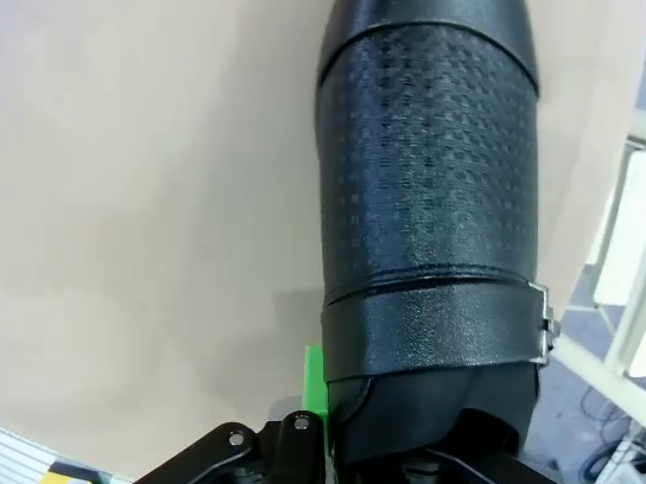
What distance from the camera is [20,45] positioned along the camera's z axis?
0.508 feet

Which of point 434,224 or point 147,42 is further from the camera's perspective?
point 147,42

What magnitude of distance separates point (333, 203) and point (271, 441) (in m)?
0.064

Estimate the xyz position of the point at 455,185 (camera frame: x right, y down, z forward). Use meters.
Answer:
(0.031, -0.013, 0.098)

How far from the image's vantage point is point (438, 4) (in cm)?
10.0

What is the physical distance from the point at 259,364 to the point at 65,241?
4.62 inches

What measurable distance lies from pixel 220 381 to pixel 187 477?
13.4cm

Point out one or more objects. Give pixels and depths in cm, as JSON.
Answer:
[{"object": "black slip-on shoe", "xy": [430, 196], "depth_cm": 9.8}]

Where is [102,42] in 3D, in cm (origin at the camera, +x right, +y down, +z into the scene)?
(-9.6, -8.8, 15.7)

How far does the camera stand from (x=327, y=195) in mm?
114

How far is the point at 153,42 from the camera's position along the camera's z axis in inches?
6.23

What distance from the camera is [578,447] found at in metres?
1.415

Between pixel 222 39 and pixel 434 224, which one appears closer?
pixel 434 224

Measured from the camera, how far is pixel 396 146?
0.331 ft

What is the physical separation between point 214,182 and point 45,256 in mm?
104

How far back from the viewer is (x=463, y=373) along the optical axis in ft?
0.296

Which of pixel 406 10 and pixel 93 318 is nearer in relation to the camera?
pixel 406 10

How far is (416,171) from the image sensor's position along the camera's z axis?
9.9cm
